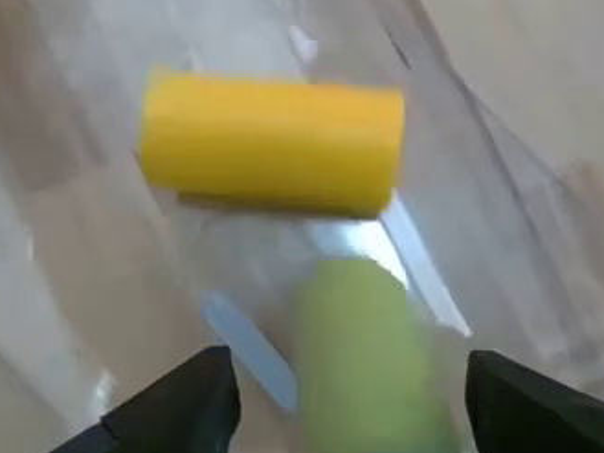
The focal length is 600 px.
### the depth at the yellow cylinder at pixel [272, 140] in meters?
0.146

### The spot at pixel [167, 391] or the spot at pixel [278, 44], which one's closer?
spot at pixel [167, 391]

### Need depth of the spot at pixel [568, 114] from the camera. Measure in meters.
0.179

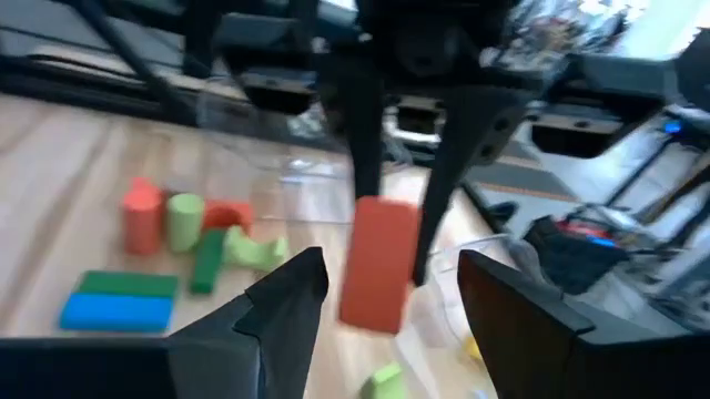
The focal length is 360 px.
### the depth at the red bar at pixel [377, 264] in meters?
0.111

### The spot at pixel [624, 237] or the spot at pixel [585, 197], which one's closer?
spot at pixel [624, 237]

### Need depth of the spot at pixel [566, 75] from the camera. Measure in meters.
0.145

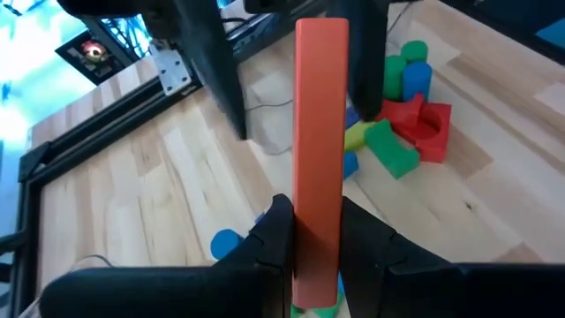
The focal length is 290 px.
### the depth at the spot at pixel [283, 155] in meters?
0.386

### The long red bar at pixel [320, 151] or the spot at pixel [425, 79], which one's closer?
long red bar at pixel [320, 151]

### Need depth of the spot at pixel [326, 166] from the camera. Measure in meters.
0.085

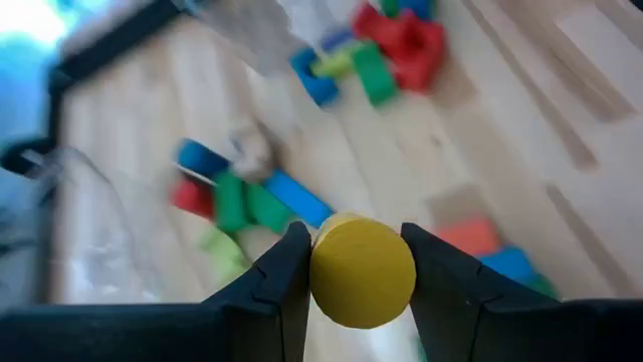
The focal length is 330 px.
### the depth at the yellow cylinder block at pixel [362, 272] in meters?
0.085

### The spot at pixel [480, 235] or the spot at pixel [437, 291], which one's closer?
spot at pixel [437, 291]

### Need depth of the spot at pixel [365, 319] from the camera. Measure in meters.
0.085

